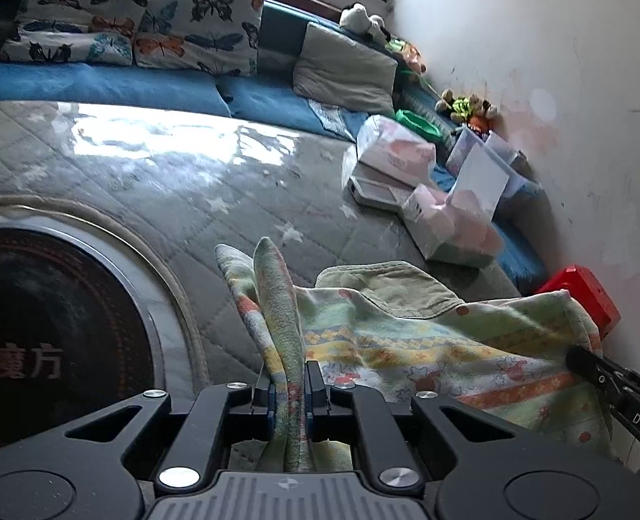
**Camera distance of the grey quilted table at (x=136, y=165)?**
0.333 m

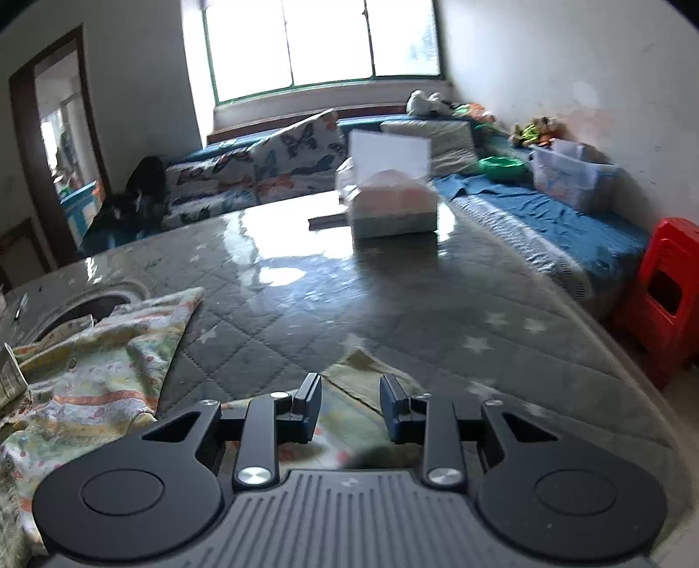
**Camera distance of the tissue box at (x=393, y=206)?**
0.404 m

